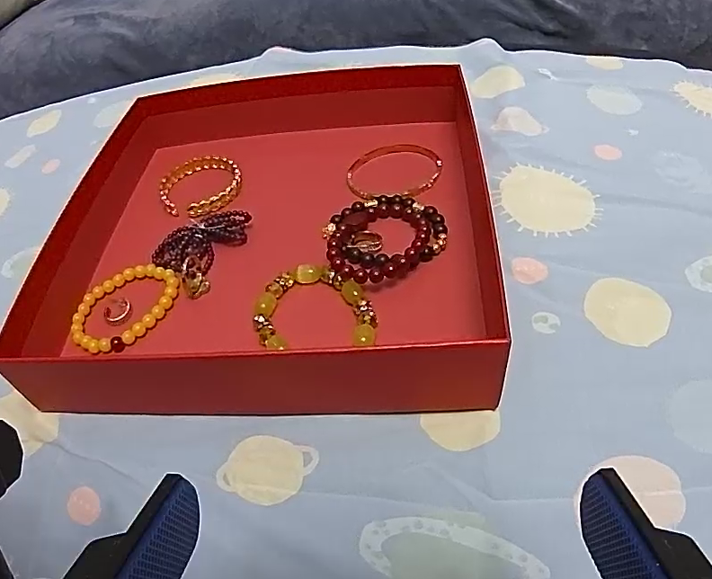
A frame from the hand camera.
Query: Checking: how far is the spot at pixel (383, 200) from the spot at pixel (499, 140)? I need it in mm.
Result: Straight line: 100 mm.
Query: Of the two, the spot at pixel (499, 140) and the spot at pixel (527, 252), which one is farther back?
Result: The spot at pixel (499, 140) is the more distant one.
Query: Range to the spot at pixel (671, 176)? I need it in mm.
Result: Maybe 331 mm.
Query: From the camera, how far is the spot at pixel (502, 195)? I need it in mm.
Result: Around 328 mm.
